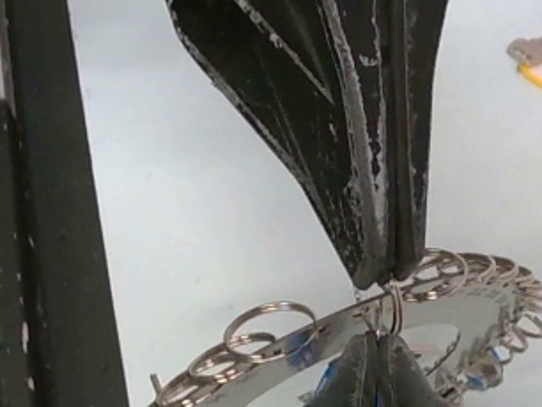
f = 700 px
Prompt: Tell me: pixel (539, 381) or pixel (502, 87), which is nearer the camera?
A. pixel (539, 381)
B. pixel (502, 87)
Response: A. pixel (539, 381)

Prompt: Camera distance of pixel (169, 310)?
A. 17.5 cm
B. 37.0 cm
Response: B. 37.0 cm

Prompt: please estimate depth for pixel (84, 257)
A. 39.1 cm
B. 152.1 cm
C. 77.1 cm
D. 299.9 cm
Response: A. 39.1 cm

Prompt: Guess how far pixel (413, 25) is from the lens.
A. 3.3 cm
B. 13.0 cm
C. 6.6 cm
Response: B. 13.0 cm

Prompt: Could you estimate how far pixel (197, 103) is from the camera?
A. 44.1 cm
B. 64.9 cm
Response: A. 44.1 cm

Prompt: Pixel (50, 55) — depth?
A. 88.5 cm
B. 168.8 cm
C. 46.4 cm
Response: C. 46.4 cm

